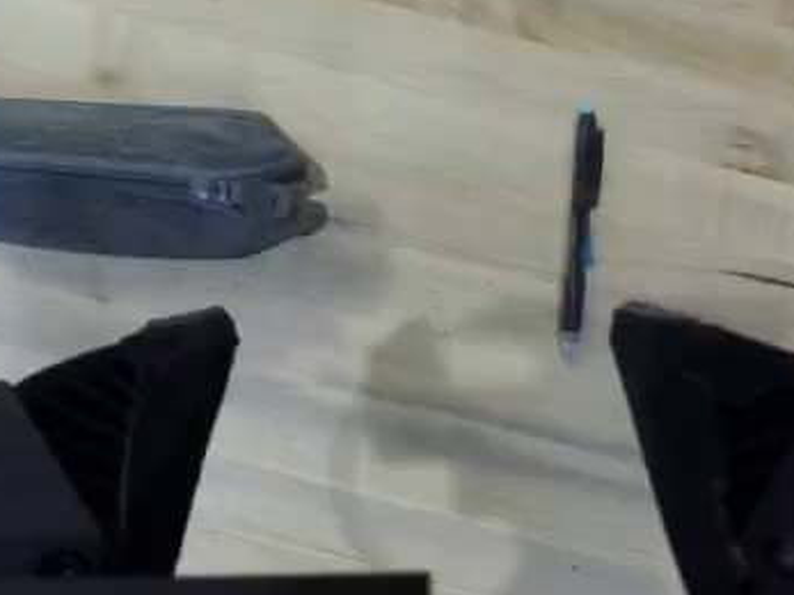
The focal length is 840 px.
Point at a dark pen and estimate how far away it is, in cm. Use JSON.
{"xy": [586, 129], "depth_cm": 48.6}
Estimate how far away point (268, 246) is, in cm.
45.5
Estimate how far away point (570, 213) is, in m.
0.487
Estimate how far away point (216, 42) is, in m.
0.495
